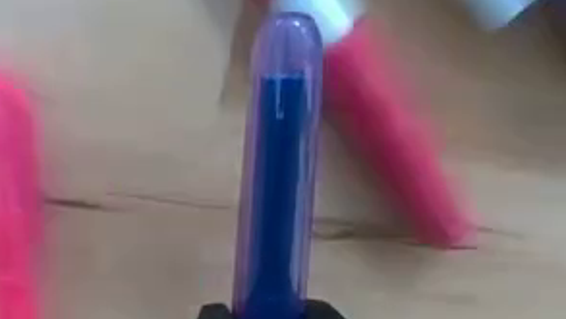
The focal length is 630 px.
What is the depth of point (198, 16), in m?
0.12
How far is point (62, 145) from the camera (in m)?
0.13
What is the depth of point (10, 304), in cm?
12.8
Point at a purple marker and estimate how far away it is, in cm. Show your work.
Location: (286, 62)
Edges: (235, 263), (307, 267)
Size in pixels = √((307 - 235)² + (267 - 263)²) = 72 px
Actual size ≈ 1.1 cm
Distance from the camera = focal length × actual size / size in pixels = 630 × 1.1 / 72 = 9.6 cm
